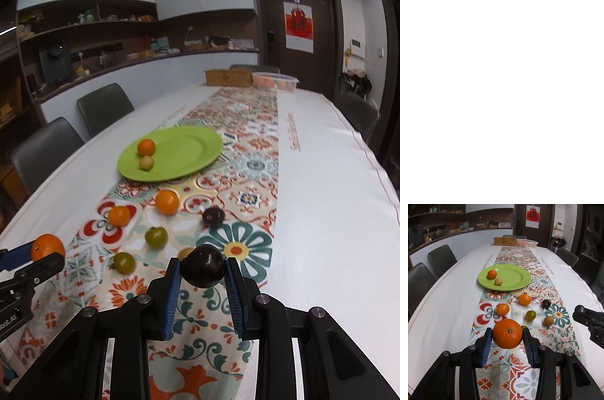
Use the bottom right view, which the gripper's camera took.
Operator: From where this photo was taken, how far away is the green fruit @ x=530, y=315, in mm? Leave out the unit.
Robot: 226
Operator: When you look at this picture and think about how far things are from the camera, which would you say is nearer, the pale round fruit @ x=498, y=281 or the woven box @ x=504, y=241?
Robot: pale round fruit
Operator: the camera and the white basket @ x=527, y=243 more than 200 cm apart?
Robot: no
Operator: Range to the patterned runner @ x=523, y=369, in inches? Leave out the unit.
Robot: 5.9
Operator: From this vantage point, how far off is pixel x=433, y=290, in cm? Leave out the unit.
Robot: 34.1
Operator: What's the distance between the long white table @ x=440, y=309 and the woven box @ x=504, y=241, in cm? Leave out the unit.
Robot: 99.4
